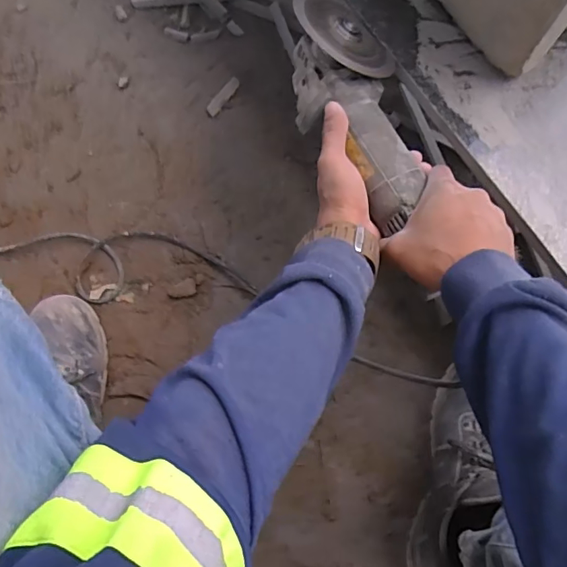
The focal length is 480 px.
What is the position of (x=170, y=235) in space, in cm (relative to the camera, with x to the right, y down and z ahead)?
(-16.1, -6.8, 68.4)

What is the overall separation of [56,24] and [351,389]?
2.316 feet

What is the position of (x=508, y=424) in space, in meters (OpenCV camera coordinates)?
(0.128, 0.080, 0.274)

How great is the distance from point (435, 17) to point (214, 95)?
1.181 feet

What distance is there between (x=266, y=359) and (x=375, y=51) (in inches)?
12.01

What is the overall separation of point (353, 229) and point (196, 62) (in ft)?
1.622

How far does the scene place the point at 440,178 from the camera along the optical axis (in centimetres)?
38.8

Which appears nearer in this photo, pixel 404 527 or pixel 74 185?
pixel 404 527

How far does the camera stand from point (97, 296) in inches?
26.27

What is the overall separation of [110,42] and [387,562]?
2.699 feet

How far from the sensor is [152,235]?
68.4cm

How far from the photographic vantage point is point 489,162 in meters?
0.427

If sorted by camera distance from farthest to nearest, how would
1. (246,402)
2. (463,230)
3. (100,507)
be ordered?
1. (463,230)
2. (246,402)
3. (100,507)

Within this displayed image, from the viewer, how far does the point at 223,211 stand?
68.5 cm

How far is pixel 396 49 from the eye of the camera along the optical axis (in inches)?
17.59

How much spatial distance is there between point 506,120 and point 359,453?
1.393ft

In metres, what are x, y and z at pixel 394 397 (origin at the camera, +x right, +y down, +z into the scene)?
(0.147, 0.151, 0.638)

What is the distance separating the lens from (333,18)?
424mm

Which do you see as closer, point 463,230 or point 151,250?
point 463,230

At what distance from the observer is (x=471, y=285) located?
0.316 meters

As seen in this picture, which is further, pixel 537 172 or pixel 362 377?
pixel 362 377

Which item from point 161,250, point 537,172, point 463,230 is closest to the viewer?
point 463,230

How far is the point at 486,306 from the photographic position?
0.299 metres
